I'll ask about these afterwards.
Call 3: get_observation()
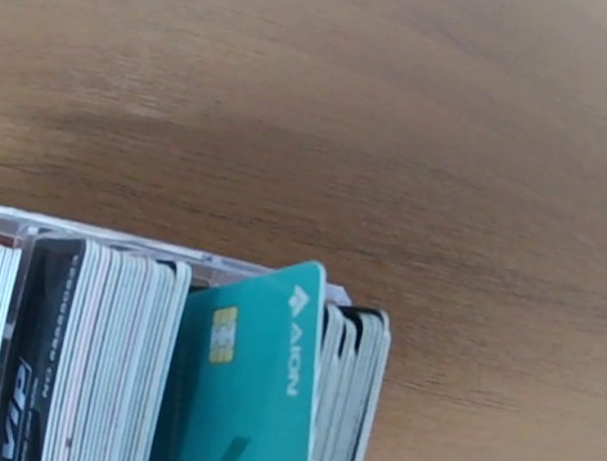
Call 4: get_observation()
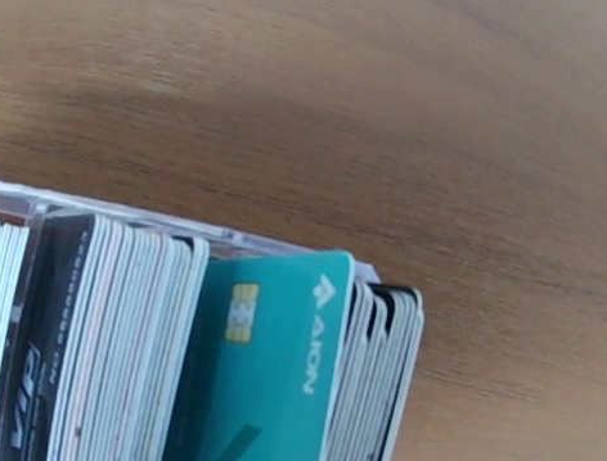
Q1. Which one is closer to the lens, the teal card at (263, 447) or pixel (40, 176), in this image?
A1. The teal card at (263, 447).

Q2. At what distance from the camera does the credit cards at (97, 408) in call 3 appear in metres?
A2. Approx. 0.087m.

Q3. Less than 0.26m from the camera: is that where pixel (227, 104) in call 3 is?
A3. Yep.

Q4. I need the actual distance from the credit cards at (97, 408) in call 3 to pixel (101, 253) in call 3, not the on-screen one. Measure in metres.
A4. Approx. 0.027m.

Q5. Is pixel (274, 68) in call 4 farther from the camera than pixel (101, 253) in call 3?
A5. Yep.

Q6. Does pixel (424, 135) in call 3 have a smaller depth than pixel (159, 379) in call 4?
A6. Nope.

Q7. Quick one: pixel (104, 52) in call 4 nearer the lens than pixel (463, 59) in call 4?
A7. Yep.

